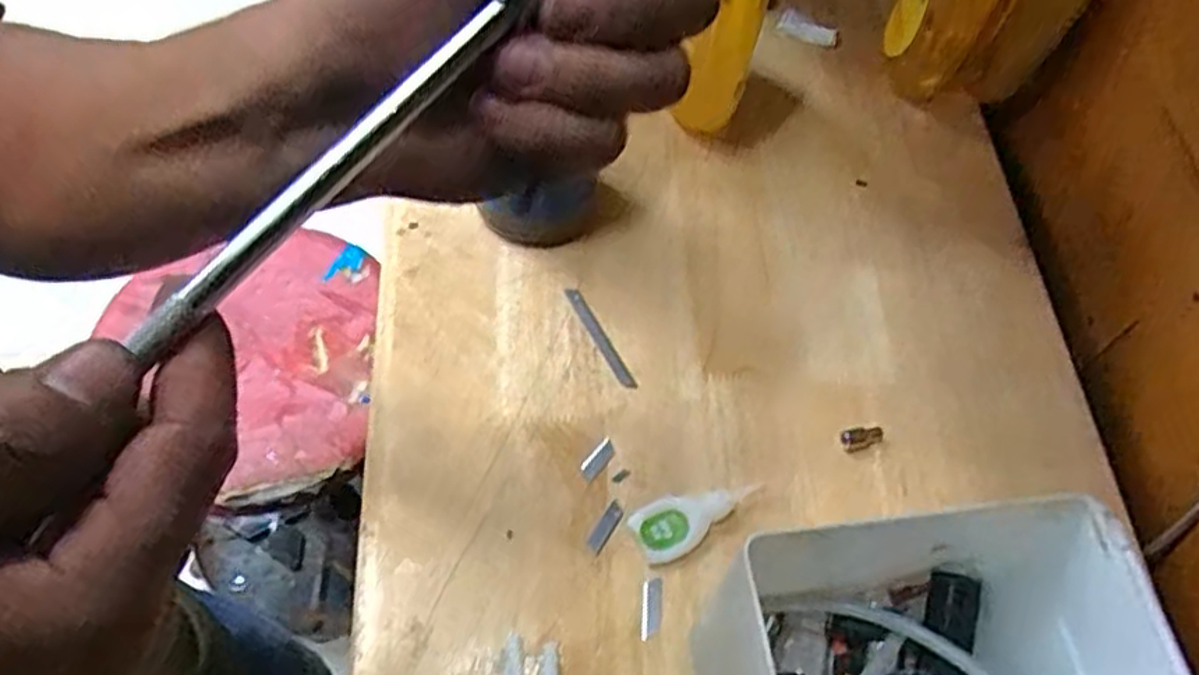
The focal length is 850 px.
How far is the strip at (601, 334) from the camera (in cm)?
55.2
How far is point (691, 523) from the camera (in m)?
0.481
